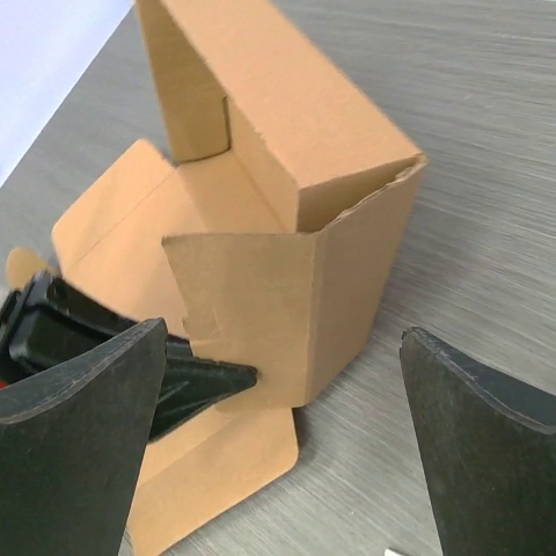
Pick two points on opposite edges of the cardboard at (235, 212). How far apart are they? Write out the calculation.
Physical size ≈ 16.9 cm
Endpoints: (190, 338), (301, 35)
Apparent size = √((301 − 190)² + (338 − 35)²) = 323 px
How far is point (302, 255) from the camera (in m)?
0.190
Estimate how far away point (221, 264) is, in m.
0.194
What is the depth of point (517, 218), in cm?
32.6
